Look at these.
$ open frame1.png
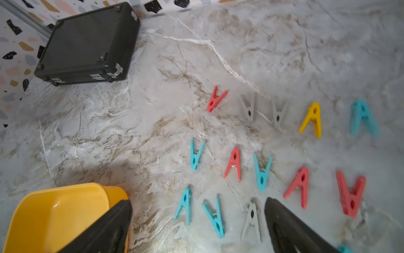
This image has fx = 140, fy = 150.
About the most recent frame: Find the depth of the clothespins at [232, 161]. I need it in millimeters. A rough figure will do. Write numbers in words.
two hundred fifty-four millimetres
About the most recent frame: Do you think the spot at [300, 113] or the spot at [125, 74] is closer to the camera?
the spot at [300, 113]
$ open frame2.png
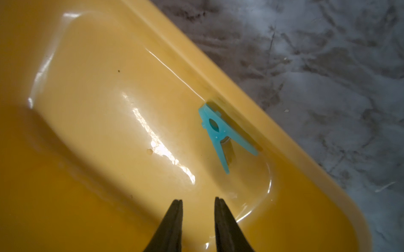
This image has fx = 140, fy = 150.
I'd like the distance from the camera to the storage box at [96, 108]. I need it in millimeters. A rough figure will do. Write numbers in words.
one hundred twenty millimetres
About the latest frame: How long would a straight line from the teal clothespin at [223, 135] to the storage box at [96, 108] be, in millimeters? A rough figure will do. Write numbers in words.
one hundred nine millimetres
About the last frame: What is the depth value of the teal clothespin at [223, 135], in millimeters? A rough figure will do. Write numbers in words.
one hundred twelve millimetres
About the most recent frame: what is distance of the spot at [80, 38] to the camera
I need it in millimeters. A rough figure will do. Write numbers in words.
one hundred six millimetres
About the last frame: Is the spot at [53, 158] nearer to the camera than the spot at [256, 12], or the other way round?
the spot at [256, 12]
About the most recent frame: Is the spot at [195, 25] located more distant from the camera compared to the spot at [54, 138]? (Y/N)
N
